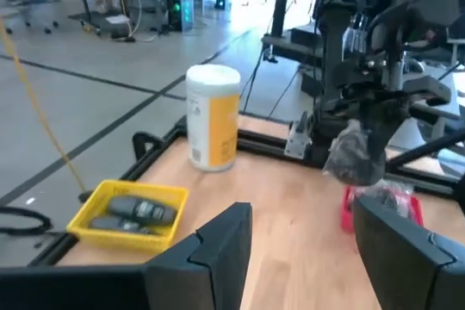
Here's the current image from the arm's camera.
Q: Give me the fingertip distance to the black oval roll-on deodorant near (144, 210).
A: Approximately 0.439 metres
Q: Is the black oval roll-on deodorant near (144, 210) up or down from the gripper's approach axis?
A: Down
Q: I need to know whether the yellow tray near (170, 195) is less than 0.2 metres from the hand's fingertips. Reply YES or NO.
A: NO
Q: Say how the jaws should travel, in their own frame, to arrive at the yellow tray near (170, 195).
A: Left by 0.199 metres / down by 0.179 metres / forward by 0.352 metres
